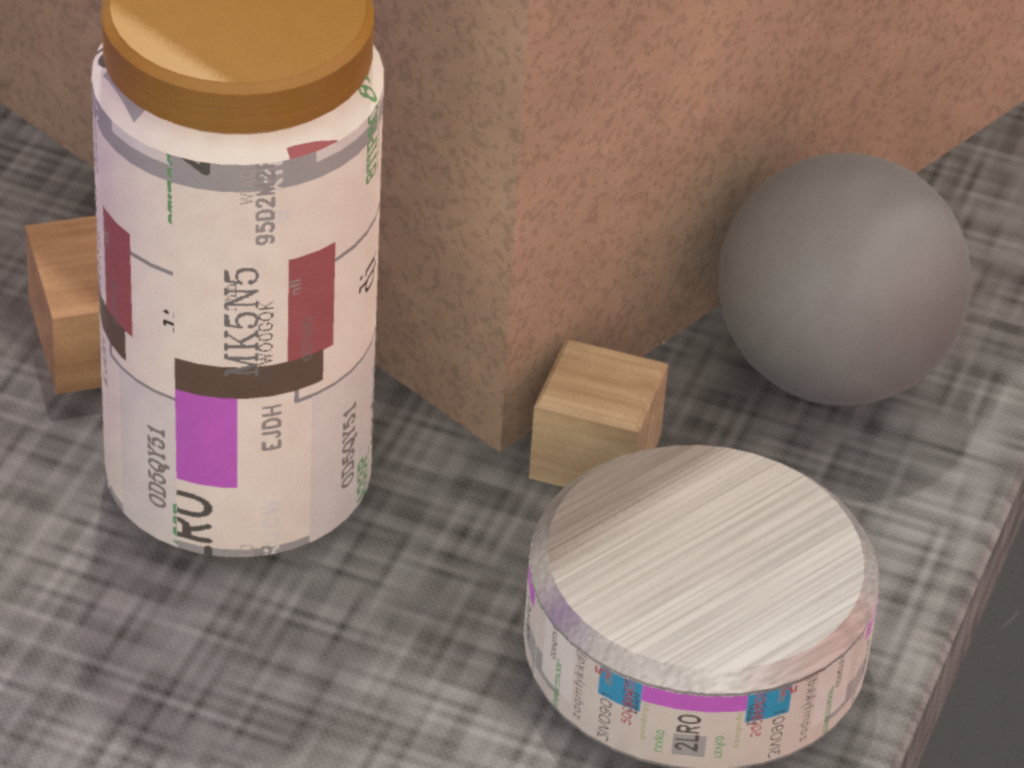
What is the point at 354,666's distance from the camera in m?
0.905

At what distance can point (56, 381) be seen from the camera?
3.181ft

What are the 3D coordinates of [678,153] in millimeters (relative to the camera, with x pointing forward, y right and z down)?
(954, 43, -60)

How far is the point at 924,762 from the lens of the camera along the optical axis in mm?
1804

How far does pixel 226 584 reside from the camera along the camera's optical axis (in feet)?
3.029

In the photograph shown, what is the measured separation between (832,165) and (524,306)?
0.297 ft

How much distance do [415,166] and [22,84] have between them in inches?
6.63

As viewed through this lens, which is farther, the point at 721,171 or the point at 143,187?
the point at 721,171

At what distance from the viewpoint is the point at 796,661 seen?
866 mm

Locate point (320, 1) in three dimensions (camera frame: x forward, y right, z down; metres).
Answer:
(0.852, -0.044, -0.089)

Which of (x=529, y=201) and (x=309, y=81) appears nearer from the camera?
(x=309, y=81)

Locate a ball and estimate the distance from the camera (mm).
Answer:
(844, 279), 938 mm

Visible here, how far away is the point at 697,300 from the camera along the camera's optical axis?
3.287 feet

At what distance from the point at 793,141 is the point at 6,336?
21.9 centimetres

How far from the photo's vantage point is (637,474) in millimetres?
910

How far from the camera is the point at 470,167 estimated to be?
915 millimetres

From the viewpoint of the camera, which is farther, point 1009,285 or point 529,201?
point 1009,285

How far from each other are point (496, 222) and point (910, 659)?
0.492ft

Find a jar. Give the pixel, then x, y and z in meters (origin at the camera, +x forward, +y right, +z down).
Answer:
(237, 265), at (0.858, -0.064, -0.028)
